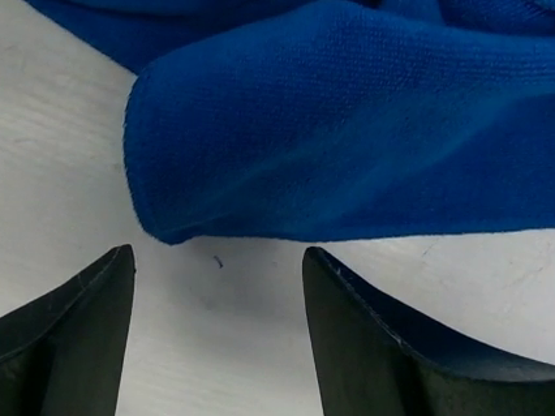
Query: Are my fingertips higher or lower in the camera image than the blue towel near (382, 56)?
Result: lower
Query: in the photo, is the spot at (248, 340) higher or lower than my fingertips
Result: lower
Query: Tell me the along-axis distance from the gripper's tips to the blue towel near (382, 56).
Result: roughly 0.012 m
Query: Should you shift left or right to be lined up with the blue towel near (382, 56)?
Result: right
